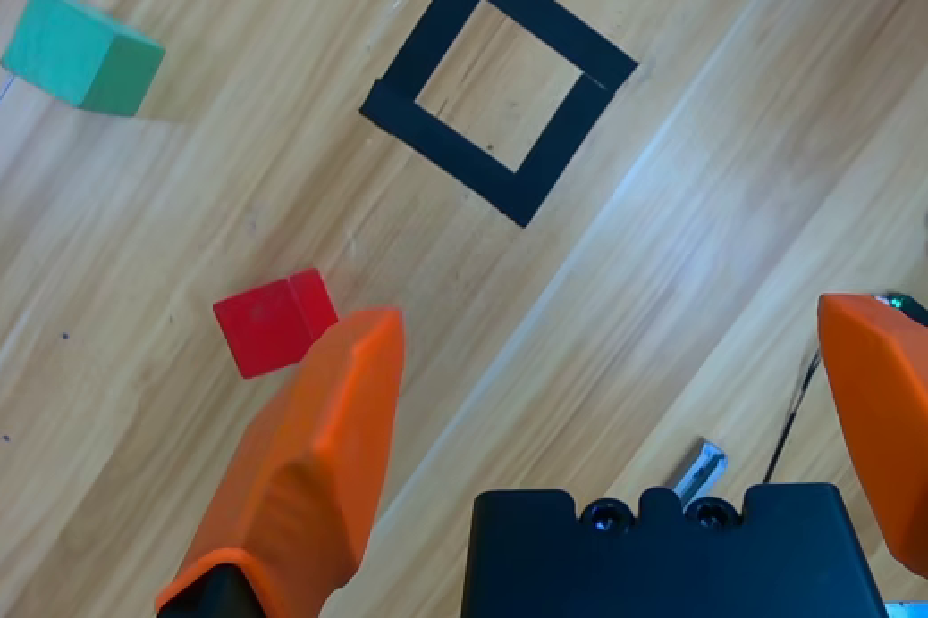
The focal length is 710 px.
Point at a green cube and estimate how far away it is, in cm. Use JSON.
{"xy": [79, 54], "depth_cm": 31.4}
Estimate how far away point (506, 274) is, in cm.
37.0
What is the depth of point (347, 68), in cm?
35.6
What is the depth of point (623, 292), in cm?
37.1
